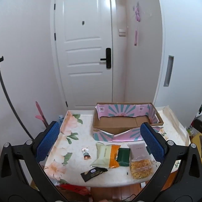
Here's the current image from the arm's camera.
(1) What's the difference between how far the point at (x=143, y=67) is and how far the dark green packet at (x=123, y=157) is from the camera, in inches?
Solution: Around 13.2 inches.
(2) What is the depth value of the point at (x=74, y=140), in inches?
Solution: Around 16.9 inches.
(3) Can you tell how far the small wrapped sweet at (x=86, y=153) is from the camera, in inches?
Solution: Around 14.5 inches.
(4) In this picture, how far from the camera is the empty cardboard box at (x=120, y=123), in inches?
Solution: Around 20.2 inches.
